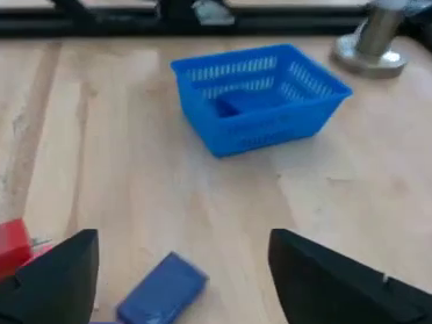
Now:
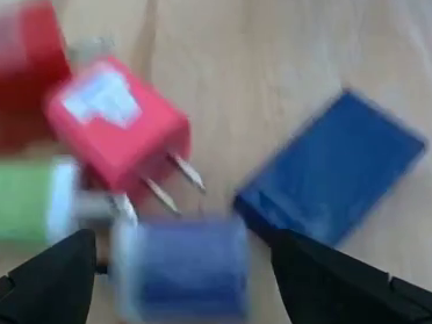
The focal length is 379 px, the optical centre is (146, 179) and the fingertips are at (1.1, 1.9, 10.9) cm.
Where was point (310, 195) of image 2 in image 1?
[152, 307]
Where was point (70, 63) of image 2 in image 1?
[31, 248]
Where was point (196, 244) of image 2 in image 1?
out of view
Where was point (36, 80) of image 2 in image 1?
[14, 261]
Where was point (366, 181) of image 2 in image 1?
[178, 299]
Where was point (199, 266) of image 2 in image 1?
out of view
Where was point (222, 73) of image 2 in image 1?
[113, 243]
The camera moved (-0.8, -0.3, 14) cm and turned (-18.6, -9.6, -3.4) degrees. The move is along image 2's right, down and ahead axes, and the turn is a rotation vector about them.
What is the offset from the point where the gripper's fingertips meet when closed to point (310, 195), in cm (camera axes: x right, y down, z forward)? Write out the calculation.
Same point in image 1: (152, 307)
Lens distortion: small
Without the rotation = (152, 307) rotated by (18.6, 9.6, 3.4) degrees = (211, 182)
Shift in x = 211 − 310 = -99 px
Pixels from centre = 211 − 146 = 65 px
Depth = (focal length × move right − pixels from centre × move ahead) / shift = (379 × (-0.8) − 65 × 14) / (-99) = (-303.2 − 910) / (-99) = -1213.2 / (-99) = 12.3 cm
Right of the camera = (x − centre x) × depth / focal length = (310 − 146) × 12.3 / 379 = 5.3 cm
Down from the camera = (y − centre y) × depth / focal length = (195 − 179) × 12.3 / 379 = 0.5 cm
Offset = (right, down, depth) − fingertips = (5.3, 0.5, 12.3) − (1.1, 1.9, 10.9) = (4.2, -1.4, 1.4) cm
Is that point where the fingertips would close? no
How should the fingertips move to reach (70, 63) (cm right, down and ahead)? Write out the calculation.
Same point in image 1: (31, 248)
Lens distortion: small
Without the rotation = (31, 248) rotated by (18.6, 9.6, 3.4) degrees = (98, 119)
Shift in y = 119 − 63 = 56 px
Pixels from centre = 119 − 179 = -60 px
Depth = (focal length × move down − pixels from centre × move ahead) / shift = (379 × (-0.3) − (-60) × 14) / 56 = (-113.7 − (-840)) / 56 = 726.3 / 56 = 13.0 cm
Right of the camera = (x − centre x) × depth / focal length = (70 − 146) × 13.0 / 379 = -2.6 cm
Down from the camera = (y − centre y) × depth / focal length = (63 − 179) × 13.0 / 379 = -4.0 cm
Offset = (right, down, depth) − fingertips = (-2.6, -4.0, 13.0) − (1.1, 1.9, 10.9) = (-3.7, -5.9, 2.1) cm
Is that point where the fingertips would close? no
